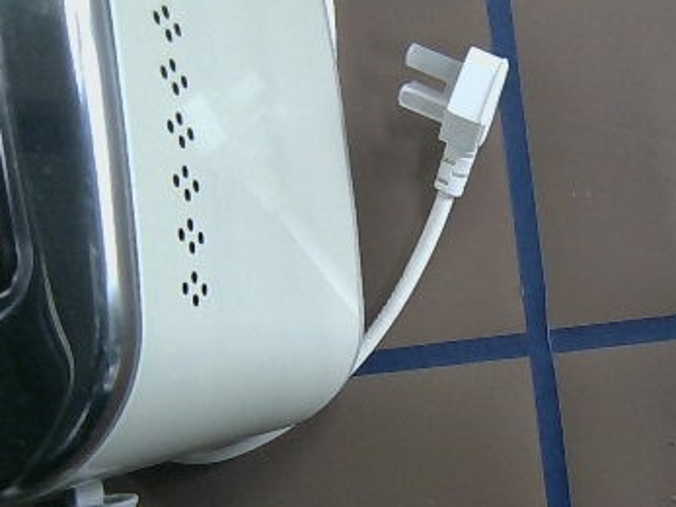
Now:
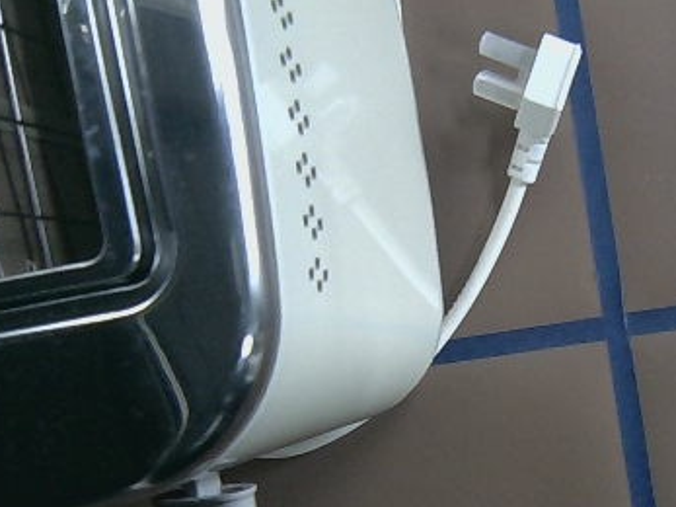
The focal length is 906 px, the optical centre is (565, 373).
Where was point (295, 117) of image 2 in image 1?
[175, 130]
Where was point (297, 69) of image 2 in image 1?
[182, 81]
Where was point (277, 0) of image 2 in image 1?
[162, 13]
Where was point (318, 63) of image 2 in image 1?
[213, 73]
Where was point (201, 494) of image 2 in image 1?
[80, 503]
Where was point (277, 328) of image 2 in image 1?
[137, 343]
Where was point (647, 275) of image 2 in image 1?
[572, 292]
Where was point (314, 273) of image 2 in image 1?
[189, 288]
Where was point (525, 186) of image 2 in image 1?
[451, 199]
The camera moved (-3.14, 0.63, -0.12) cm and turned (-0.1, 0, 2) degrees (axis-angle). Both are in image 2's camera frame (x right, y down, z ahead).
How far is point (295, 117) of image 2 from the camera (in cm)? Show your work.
Match in image 1: (175, 130)
Lens distortion: small
With the camera's turn undone = (175, 130) rotated by (0.1, 0, -2) degrees = (167, 142)
Shift in x = 167 − 295 = -128 px
Pixels from centre = 167 − 565 = -398 px
Depth = (focal length × move right − pixels from centre × move ahead) / shift = (906 × (-3.14) − (-398) × (-0.12)) / (-128) = (-2844.84 − 47.76) / (-128) = -2892.6 / (-128) = 22.6 cm
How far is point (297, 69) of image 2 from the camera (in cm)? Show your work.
Match in image 1: (182, 81)
Lens distortion: small
With the camera's turn undone = (182, 81) rotated by (0.1, 0, -2) degrees = (172, 93)
Shift in x = 172 − 297 = -125 px
Pixels from centre = 172 − 565 = -393 px
Depth = (focal length × move right − pixels from centre × move ahead) / shift = (906 × (-3.14) − (-393) × (-0.12)) / (-125) = (-2844.84 − 47.16) / (-125) = -2892 / (-125) = 23.1 cm
